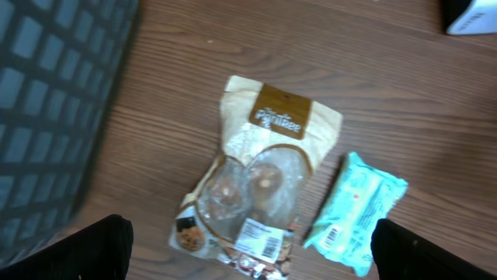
(1) If the image were displayed upside down on a monitor, which of the teal packet near column 368, row 190 or the barcode strip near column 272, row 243 would a viewer see further up the screen?
Solution: The barcode strip.
(2) Cutting the photo along a vertical line between the teal packet near column 368, row 190 and the barcode strip, which half, right or left, would the teal packet near column 368, row 190 end up in?
Solution: Right.
(3) Which side of the teal packet near column 368, row 190 needs a block so the barcode strip can't slide sideways into it, left or right, from the camera's view?
Solution: Left.
